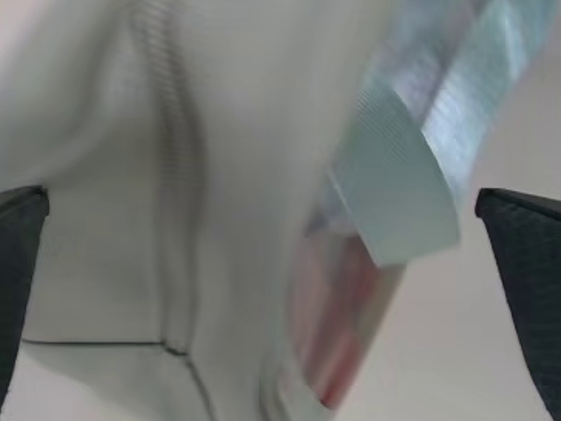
### how far is point (230, 168) from point (204, 232) in real life
15 millimetres

### Is point (148, 71) less than 230 millimetres out from the lens?
(A) No
(B) Yes
B

### Point (204, 232) — depth?
(A) 106 millimetres
(B) 356 millimetres
(C) 194 millimetres
A

### From the camera, how far is point (82, 165)?
(A) 484 millimetres
(B) 47 millimetres
(C) 222 millimetres
(D) 102 millimetres
D

### Check: point (77, 117) nearer than 40 millimetres to camera?
(A) Yes
(B) No
B

### Report the point-to-point distance between point (168, 144) and point (148, 71).
12 millimetres

